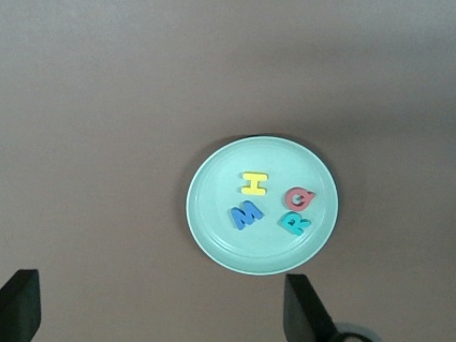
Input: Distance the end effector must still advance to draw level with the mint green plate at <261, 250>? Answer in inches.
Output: 16.2 inches
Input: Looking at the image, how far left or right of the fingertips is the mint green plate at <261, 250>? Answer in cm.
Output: Right by 11.2 centimetres
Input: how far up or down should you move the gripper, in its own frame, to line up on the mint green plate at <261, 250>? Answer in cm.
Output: Down by 13.4 centimetres
